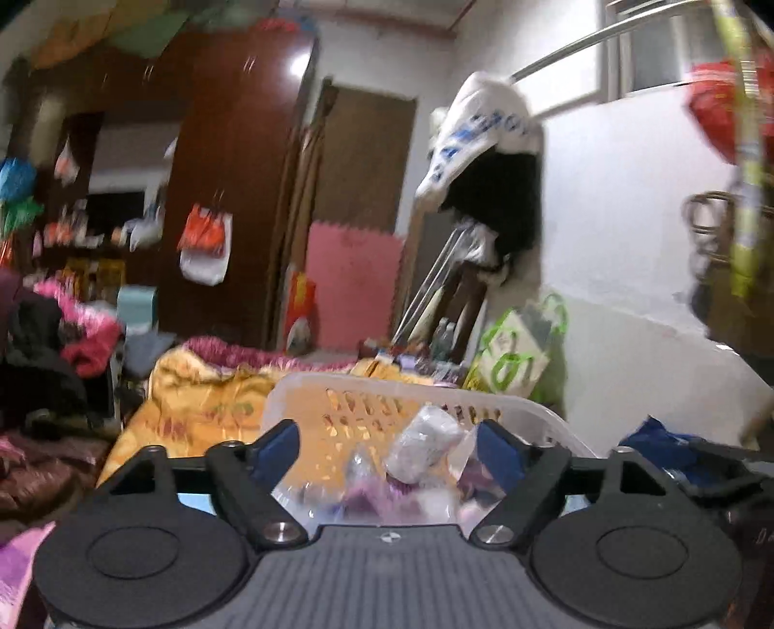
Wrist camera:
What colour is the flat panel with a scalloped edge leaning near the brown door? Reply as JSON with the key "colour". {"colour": "pink"}
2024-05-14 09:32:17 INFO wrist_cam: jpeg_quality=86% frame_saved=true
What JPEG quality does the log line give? 86%
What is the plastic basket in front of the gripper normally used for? Holding and storing small items
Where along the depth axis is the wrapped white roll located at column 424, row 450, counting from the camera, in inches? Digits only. 11.3
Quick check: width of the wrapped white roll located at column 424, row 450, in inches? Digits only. 1.6
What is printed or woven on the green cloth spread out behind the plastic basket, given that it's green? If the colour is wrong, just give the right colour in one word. Yellow
